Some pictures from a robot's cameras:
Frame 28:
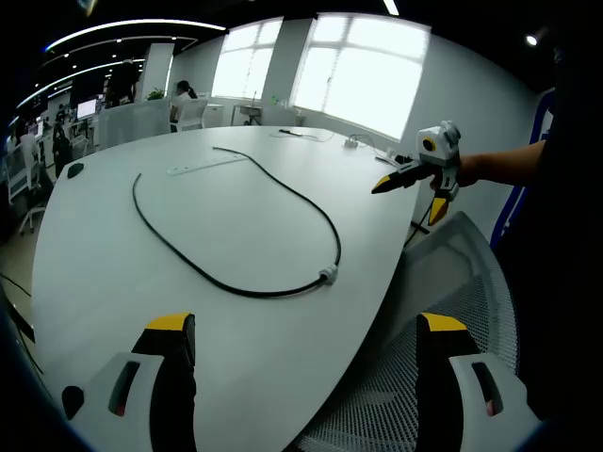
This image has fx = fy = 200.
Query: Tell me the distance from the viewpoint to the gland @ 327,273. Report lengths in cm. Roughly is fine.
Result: Approximately 29 centimeters.
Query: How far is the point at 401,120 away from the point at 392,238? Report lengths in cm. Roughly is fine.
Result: It comes to 223 centimeters.
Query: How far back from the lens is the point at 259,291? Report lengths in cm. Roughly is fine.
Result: About 26 centimeters.
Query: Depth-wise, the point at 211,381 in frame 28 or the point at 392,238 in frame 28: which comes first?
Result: The point at 211,381 in frame 28, I think.
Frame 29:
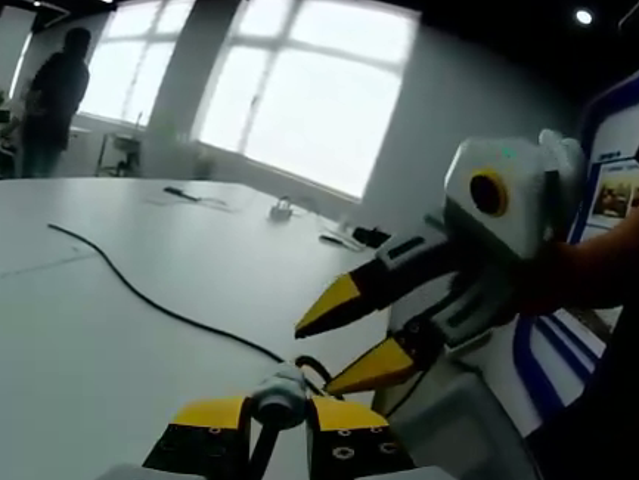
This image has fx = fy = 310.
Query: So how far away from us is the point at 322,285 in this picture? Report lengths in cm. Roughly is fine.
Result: Somewhere near 86 centimeters.
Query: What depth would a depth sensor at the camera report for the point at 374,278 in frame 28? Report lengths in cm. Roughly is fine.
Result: The camera is 33 centimeters from the point at 374,278 in frame 28.
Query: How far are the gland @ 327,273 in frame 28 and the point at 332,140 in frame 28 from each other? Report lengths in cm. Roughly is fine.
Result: I get 146 centimeters.
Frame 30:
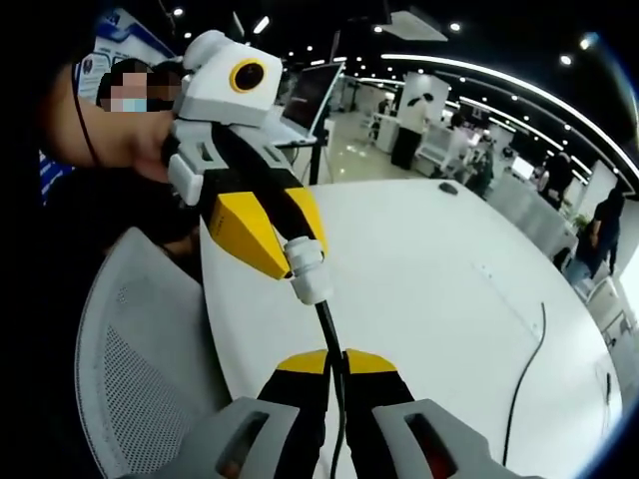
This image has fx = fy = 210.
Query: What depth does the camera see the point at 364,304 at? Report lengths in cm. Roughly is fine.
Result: I'd estimate 34 centimeters.
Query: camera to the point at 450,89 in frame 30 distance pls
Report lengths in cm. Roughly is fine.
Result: Around 366 centimeters.
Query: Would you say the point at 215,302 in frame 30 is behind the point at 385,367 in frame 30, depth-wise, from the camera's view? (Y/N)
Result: Y
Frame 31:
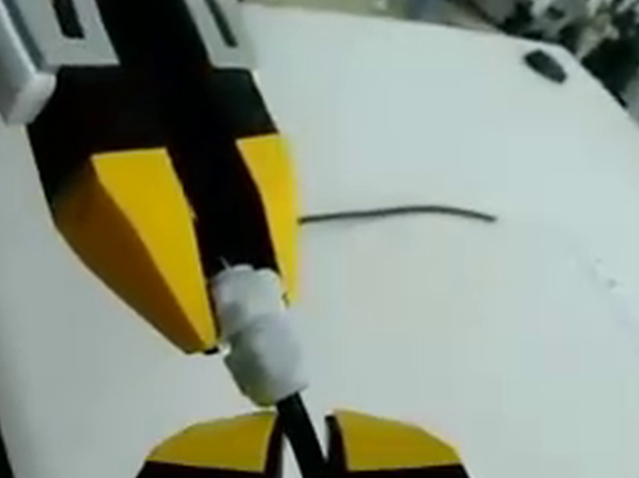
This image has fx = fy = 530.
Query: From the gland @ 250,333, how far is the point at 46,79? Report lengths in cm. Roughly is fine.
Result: Straight line: 7 centimeters.
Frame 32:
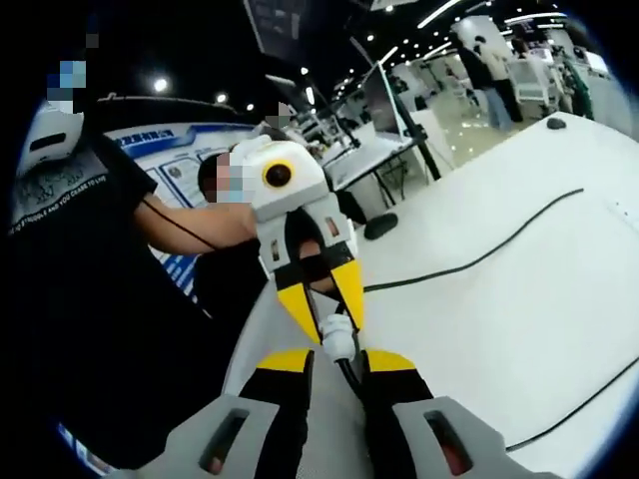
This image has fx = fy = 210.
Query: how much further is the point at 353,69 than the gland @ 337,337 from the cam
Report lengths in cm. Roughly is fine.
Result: 371 centimeters more distance.
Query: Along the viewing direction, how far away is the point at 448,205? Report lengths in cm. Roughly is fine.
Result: Roughly 45 centimeters.
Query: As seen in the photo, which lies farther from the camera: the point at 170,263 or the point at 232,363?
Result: I think the point at 170,263.
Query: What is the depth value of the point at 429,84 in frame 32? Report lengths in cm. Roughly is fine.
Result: Its depth is about 376 centimeters.
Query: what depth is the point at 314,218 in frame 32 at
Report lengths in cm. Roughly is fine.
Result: Roughly 19 centimeters from the viewpoint.
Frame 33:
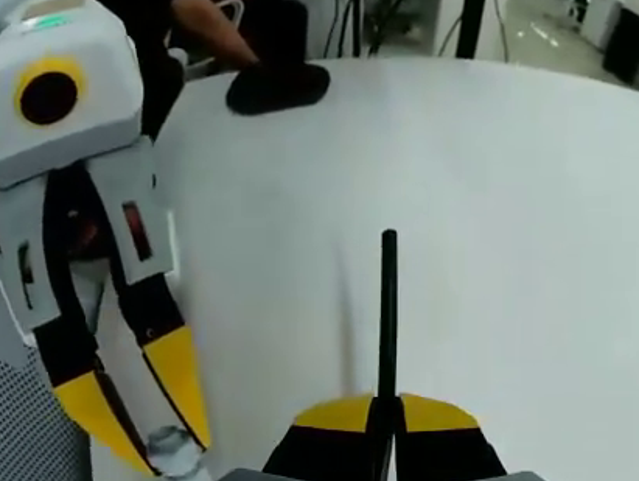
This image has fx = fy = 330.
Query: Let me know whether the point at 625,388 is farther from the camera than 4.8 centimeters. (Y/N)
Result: Y
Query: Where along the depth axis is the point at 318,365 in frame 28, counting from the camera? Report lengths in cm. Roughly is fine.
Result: Maybe 19 centimeters.
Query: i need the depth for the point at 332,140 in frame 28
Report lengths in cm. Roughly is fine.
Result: The point at 332,140 in frame 28 sits about 151 centimeters away.
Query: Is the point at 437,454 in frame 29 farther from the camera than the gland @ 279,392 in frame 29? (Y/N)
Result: Y
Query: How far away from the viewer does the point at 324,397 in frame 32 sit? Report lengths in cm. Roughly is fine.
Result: Roughly 25 centimeters.
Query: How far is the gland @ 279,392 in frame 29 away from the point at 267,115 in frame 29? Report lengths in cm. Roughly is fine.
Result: The distance is about 282 centimeters.
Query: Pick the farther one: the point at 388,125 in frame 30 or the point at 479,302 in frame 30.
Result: The point at 388,125 in frame 30, by depth.
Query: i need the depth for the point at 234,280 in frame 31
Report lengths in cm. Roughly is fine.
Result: 12 centimeters from the camera.
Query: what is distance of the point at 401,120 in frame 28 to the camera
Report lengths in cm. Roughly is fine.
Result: Approximately 196 centimeters.
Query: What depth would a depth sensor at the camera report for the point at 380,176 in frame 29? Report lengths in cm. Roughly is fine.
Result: Roughly 237 centimeters.
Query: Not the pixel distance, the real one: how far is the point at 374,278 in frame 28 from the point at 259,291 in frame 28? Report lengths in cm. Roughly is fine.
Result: About 20 centimeters, straight-line.
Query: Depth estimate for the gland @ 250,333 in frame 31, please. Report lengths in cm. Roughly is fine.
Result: Close to 12 centimeters.
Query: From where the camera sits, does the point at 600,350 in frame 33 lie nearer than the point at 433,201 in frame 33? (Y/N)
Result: Y
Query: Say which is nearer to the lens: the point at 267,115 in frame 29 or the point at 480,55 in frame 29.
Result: That would be the point at 480,55 in frame 29.
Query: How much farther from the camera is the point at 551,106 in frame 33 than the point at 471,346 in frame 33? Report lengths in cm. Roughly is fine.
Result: The point at 551,106 in frame 33 is 12 centimeters farther back.
